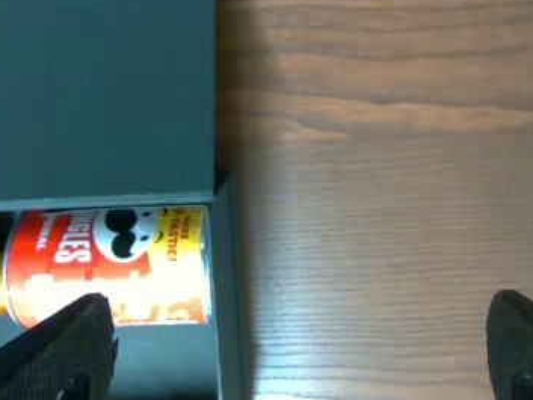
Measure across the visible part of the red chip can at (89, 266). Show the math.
Real span ≈ 9.7 cm
Edges: (3, 268), (205, 264)
Span in the image = sqrt((205 - 3)^2 + (268 - 264)^2) = 202 px
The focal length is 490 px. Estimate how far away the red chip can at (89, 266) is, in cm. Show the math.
Distance from the camera = focal length * real span / span in the image = 490 * 9.7 / 202 = 23.5 cm
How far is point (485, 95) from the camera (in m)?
0.299
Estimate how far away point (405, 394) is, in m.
0.325
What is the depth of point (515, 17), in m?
0.293
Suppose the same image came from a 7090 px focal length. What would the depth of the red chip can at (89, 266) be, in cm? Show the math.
Distance from the camera = focal length * real span / span in the image = 7090 * 9.7 / 202 = 340.5 cm
